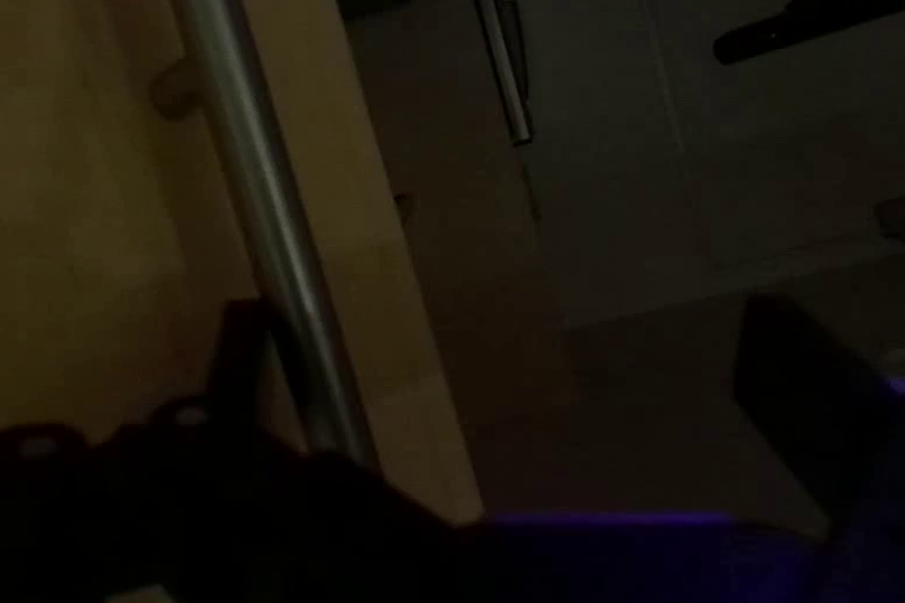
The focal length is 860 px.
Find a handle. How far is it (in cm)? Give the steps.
Pixel: (259, 177)
Edge pixels: (223, 162), (283, 144)
Size in the image = sqrt((283 - 223)^2 + (162 - 144)^2) = 63 px
Real size: about 1.1 cm
Distance from the camera = focal length * real size / size in the image = 860 * 1.1 / 63 = 15.0 cm
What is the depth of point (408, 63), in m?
2.518
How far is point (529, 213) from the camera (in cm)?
256.4
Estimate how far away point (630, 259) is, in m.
3.258
